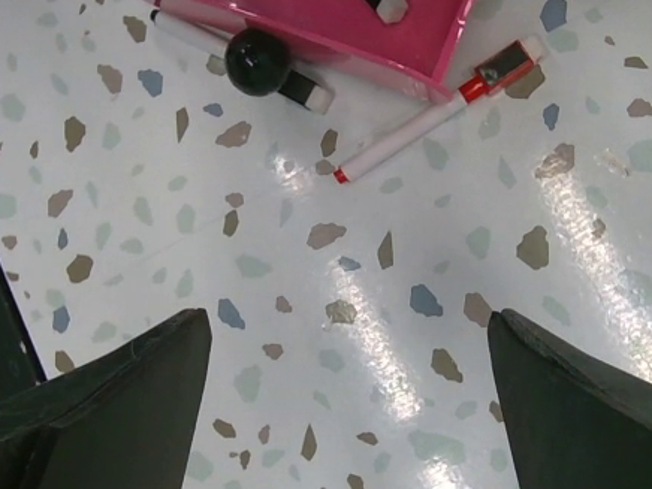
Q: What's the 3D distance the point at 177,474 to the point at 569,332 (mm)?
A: 197 millimetres.
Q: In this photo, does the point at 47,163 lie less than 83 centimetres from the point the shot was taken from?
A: Yes.
